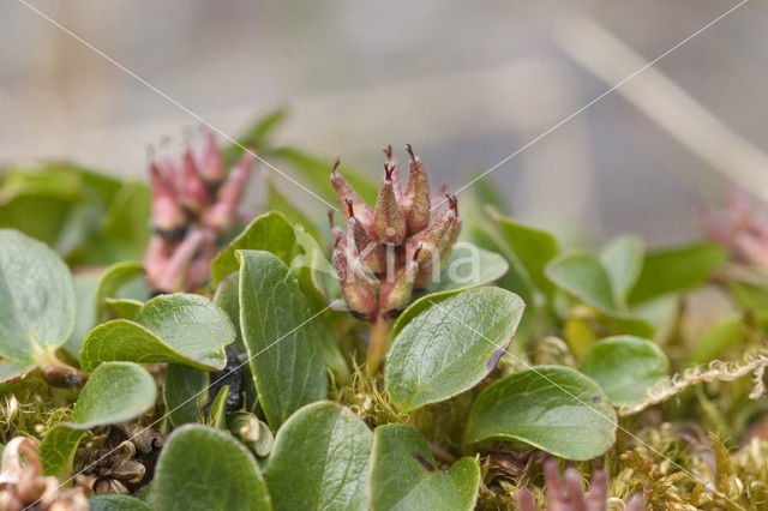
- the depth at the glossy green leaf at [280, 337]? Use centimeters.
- The camera is 9.0 centimeters from the glossy green leaf at [280, 337].
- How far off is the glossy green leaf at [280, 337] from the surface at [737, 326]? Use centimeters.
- Best guess: 4.8 centimeters.
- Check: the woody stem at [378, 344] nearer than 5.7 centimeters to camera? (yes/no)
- No
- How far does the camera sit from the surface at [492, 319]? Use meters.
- Roughly 0.089 meters from the viewpoint.
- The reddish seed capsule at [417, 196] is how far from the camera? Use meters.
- Close to 0.092 meters.
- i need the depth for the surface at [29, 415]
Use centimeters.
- Somewhere near 9.3 centimeters.
